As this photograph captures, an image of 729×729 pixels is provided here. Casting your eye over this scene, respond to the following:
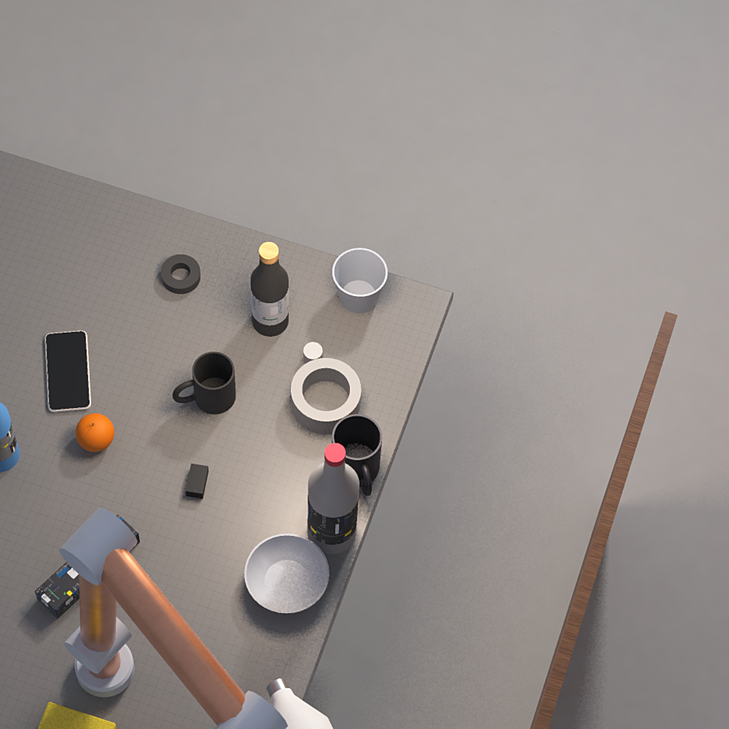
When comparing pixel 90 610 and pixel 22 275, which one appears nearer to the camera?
pixel 90 610

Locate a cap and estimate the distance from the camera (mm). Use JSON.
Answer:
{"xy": [312, 352], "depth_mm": 3426}

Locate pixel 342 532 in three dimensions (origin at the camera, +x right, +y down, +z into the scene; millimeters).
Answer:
(-34, 254, 3232)

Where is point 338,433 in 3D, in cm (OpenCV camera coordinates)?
(-4.0, 10.7, 331.9)

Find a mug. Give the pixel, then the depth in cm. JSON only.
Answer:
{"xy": [211, 383], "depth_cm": 342.5}

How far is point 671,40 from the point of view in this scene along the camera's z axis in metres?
4.57

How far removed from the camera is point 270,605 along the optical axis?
127.71 inches

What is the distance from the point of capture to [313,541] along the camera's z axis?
3.29m

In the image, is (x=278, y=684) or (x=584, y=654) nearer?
(x=278, y=684)

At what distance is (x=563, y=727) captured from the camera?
3.89 metres

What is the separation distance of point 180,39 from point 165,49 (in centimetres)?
4.2

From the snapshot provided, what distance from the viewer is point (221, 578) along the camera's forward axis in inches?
129.23

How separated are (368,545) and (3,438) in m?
0.99

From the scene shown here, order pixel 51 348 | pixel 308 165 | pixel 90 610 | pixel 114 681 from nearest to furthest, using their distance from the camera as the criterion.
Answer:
pixel 90 610 → pixel 114 681 → pixel 51 348 → pixel 308 165

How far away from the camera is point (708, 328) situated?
167.82 inches

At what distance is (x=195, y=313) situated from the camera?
3.48 metres

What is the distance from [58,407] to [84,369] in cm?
7.7

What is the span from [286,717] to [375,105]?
193.5cm

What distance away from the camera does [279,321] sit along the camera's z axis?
3431 mm
